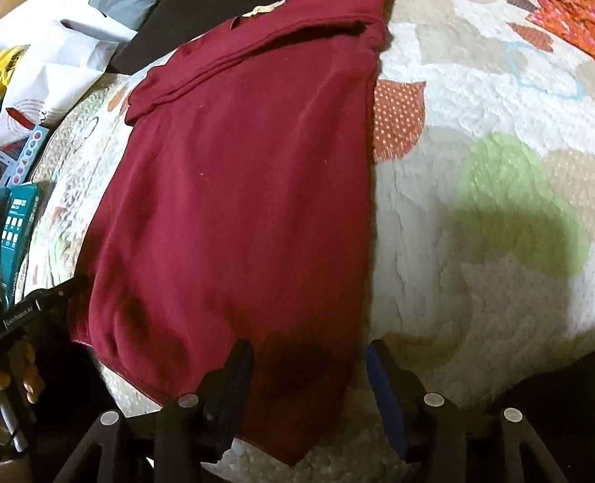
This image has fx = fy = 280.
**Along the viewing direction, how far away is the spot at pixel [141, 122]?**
approximately 34.0 cm

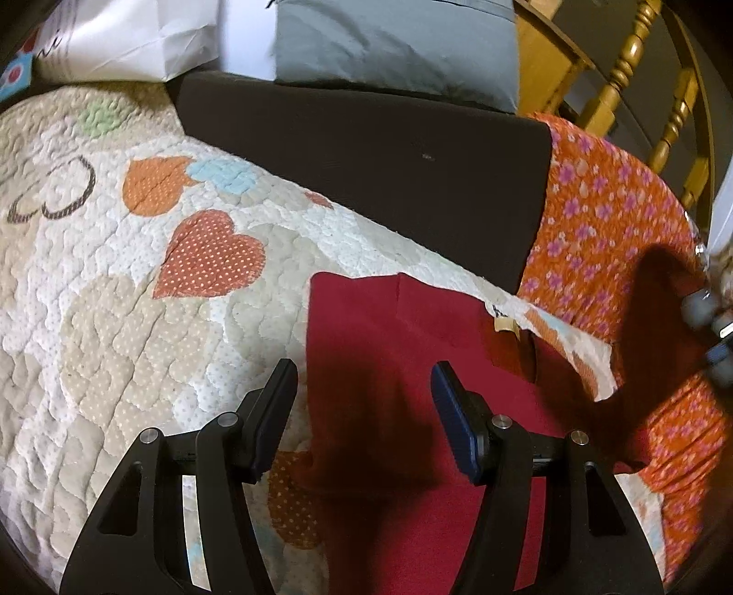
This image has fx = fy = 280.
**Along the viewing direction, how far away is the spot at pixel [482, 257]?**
approximately 40.8 cm

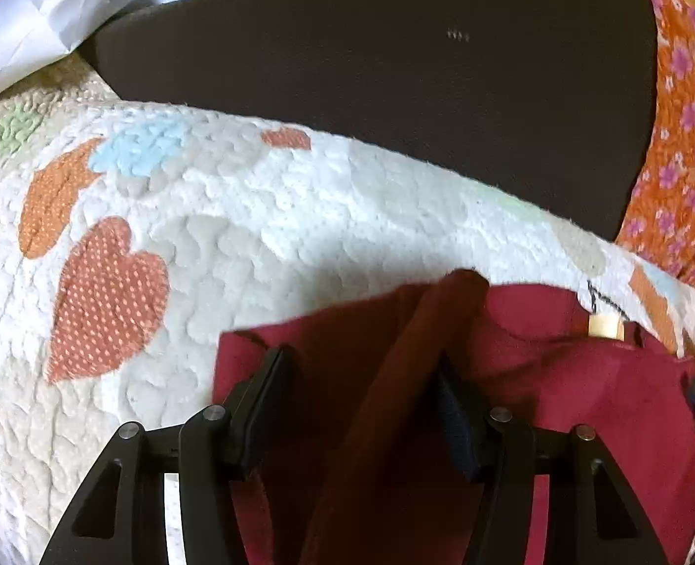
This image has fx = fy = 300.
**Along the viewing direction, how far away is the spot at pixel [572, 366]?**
approximately 10.9 cm

